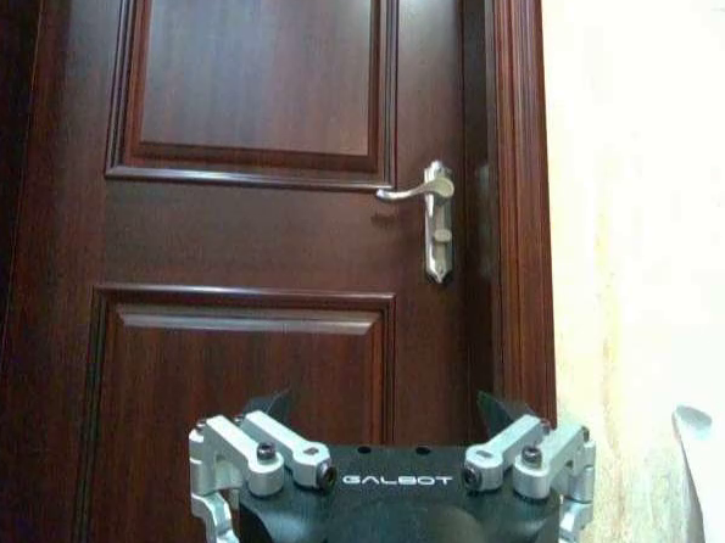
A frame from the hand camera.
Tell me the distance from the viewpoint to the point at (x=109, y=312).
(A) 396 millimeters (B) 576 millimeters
B
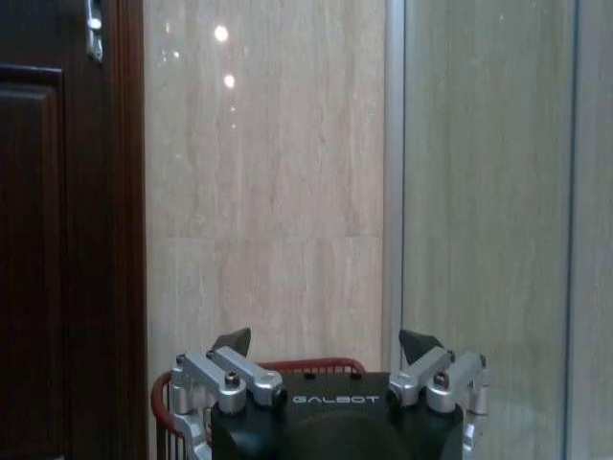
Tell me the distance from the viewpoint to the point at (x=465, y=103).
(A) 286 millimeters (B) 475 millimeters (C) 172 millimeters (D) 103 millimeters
B
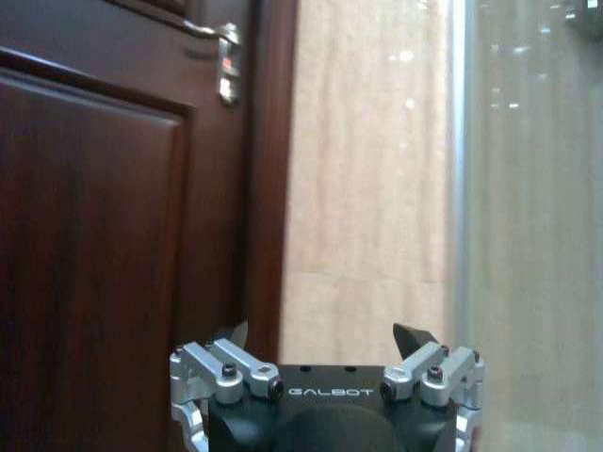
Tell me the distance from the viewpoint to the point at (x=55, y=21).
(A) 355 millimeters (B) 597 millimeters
B
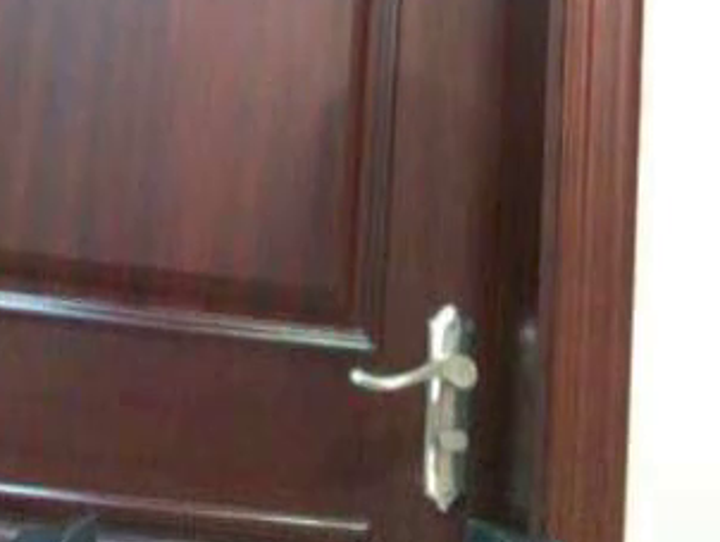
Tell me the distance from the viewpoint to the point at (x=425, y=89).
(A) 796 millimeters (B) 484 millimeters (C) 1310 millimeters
A
